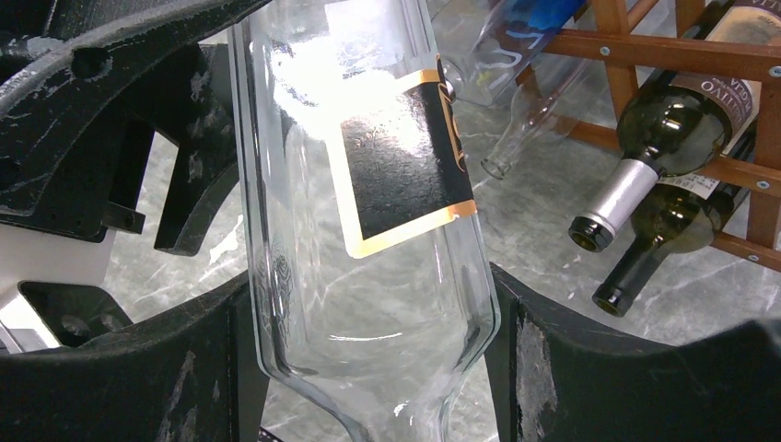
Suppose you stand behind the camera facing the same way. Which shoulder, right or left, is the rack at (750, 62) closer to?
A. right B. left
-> A
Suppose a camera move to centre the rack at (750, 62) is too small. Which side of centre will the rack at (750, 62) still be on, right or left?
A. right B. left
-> A
